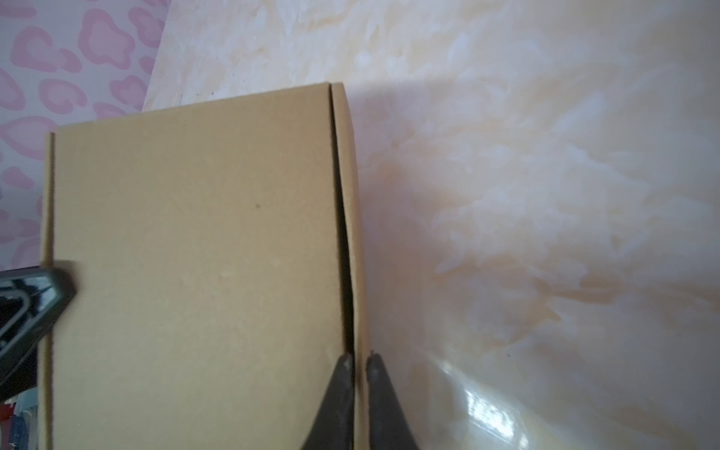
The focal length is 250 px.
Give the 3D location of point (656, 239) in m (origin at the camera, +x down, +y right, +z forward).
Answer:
(0.005, 0.128, 0.108)

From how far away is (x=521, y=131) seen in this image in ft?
0.459

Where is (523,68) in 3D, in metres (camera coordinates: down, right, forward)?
(-0.084, 0.095, 0.143)

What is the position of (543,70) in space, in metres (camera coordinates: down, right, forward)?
(-0.080, 0.102, 0.138)

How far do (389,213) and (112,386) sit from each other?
16.0cm

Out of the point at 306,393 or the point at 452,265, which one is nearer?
the point at 306,393

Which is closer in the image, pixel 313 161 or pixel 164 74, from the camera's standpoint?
pixel 313 161

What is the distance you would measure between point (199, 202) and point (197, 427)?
8.7cm

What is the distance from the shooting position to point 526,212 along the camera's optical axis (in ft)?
0.440

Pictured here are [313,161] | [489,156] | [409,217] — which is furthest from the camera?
[409,217]

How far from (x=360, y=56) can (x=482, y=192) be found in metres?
0.148

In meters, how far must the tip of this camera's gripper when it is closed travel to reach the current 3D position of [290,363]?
0.026

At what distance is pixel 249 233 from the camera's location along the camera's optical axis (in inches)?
4.44

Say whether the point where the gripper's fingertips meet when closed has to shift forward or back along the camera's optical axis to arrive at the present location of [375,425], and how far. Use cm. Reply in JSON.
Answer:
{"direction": "back", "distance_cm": 3.1}

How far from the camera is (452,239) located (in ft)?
0.499

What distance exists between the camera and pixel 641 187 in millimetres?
112

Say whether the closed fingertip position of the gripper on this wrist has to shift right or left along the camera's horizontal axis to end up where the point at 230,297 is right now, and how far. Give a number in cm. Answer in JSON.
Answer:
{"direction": "left", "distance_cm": 5.4}

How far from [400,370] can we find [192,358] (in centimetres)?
11.5

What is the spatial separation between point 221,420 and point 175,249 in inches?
2.75

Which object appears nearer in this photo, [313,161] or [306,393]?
[306,393]

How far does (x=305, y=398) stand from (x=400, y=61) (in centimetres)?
20.4

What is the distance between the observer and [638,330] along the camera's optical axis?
10.7 centimetres

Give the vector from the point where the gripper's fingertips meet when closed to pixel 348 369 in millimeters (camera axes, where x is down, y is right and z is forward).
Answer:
(-6, -3, -11)

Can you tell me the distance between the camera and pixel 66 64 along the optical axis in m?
0.461

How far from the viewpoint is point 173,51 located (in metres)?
0.439

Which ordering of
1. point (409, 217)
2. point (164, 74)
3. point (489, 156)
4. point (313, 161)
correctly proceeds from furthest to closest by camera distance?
point (164, 74), point (409, 217), point (489, 156), point (313, 161)

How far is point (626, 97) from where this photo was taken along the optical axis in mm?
119
